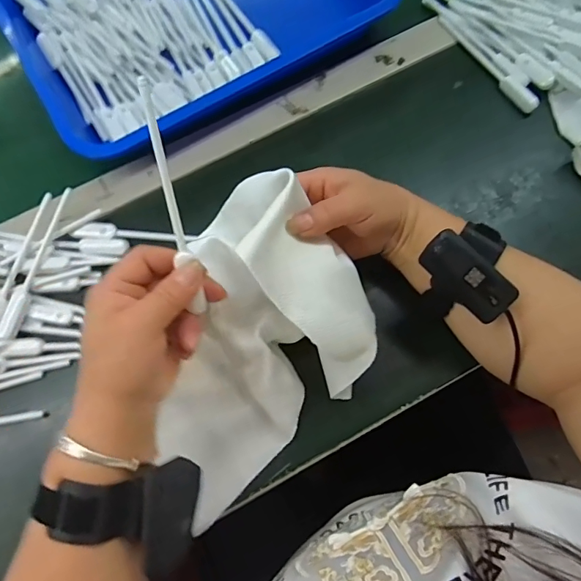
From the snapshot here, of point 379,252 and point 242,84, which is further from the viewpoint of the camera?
point 242,84

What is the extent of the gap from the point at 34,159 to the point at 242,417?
1.526 feet

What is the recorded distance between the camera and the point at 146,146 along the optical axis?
453 mm

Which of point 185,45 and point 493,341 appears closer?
point 493,341

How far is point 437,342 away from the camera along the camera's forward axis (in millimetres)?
379

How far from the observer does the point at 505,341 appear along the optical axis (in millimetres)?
335

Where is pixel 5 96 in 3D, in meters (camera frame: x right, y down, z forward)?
(-0.346, -0.235, 0.577)

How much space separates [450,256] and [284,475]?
22.1 centimetres

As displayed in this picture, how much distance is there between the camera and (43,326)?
1.346 ft

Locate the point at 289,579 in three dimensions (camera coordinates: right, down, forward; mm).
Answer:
(0, 196, 291)

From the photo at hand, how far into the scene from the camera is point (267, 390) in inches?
13.74

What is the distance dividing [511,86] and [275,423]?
1.320 ft

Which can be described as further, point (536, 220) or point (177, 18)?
point (177, 18)

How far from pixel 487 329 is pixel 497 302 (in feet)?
0.151

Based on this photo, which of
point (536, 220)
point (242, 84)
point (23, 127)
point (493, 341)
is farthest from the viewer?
point (23, 127)

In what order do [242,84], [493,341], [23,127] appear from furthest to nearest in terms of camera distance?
[23,127]
[242,84]
[493,341]

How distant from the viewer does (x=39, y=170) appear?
609 mm

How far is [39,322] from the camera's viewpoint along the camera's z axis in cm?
41.0

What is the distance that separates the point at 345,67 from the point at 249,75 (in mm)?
102

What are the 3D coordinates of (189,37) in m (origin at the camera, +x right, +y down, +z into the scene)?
(-0.105, -0.263, 0.490)

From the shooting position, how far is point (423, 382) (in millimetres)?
389

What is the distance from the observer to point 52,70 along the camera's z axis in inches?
18.97

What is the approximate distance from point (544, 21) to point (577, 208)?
0.659 ft
